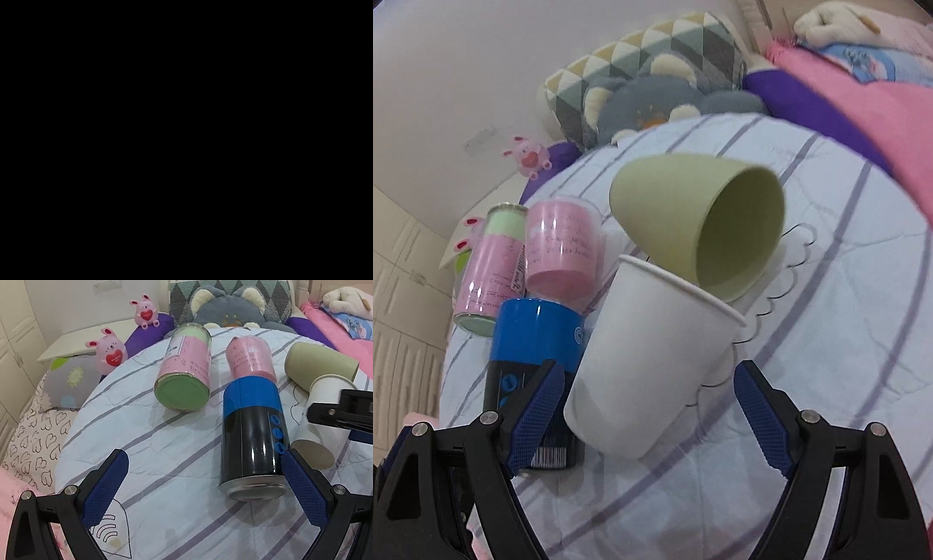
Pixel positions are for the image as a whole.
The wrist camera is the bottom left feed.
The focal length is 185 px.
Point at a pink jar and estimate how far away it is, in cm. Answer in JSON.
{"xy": [251, 358], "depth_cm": 22.0}
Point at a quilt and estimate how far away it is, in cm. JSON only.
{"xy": [160, 446], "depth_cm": 19.9}
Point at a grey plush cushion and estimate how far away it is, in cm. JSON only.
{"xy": [232, 307], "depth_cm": 77.1}
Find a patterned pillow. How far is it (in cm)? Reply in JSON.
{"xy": [229, 281], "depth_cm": 82.7}
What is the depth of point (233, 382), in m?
0.19
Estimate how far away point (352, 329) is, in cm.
67.7
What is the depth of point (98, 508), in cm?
6.6
